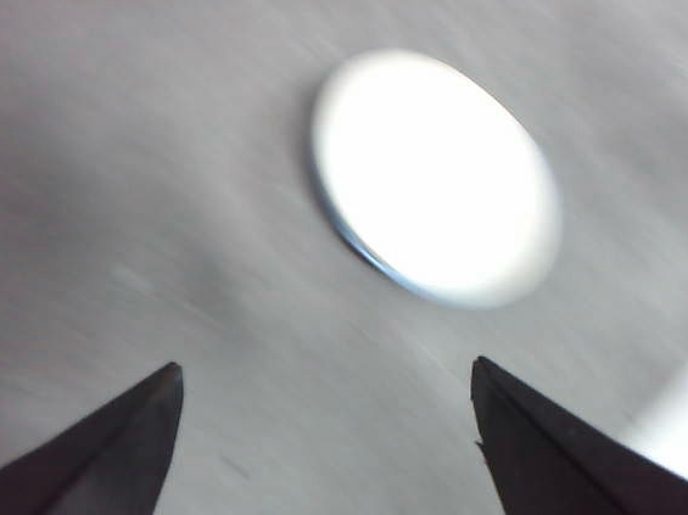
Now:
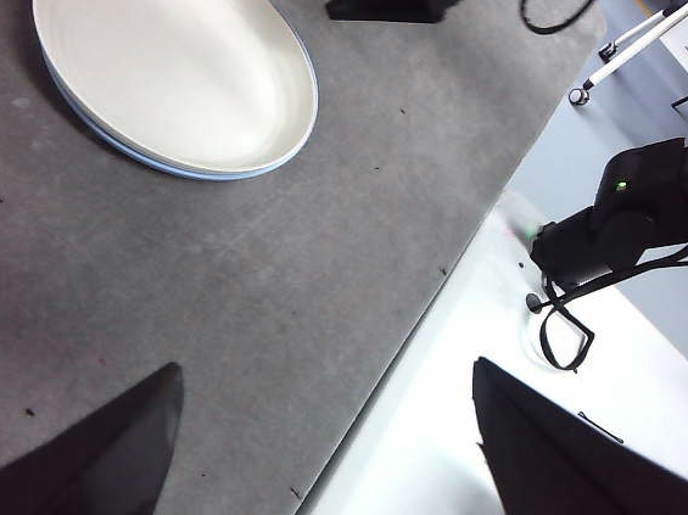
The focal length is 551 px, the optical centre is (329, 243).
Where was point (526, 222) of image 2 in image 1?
out of view
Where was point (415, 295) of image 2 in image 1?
hidden
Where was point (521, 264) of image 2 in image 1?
out of view
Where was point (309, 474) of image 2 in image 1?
out of view
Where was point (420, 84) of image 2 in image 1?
[658, 226]
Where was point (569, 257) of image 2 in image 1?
out of view
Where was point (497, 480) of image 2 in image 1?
on the gripper
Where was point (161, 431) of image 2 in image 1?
on the gripper
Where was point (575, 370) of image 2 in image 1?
out of view
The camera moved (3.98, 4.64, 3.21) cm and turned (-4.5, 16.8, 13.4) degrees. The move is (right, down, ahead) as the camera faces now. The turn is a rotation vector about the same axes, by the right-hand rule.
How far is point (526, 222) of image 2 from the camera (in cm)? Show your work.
In image 1: out of view, so can't triangulate
Depth by eye ≈ 55.7 cm
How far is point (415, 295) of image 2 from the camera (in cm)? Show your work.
In image 1: hidden, so can't triangulate
Depth by eye ≈ 45.0 cm
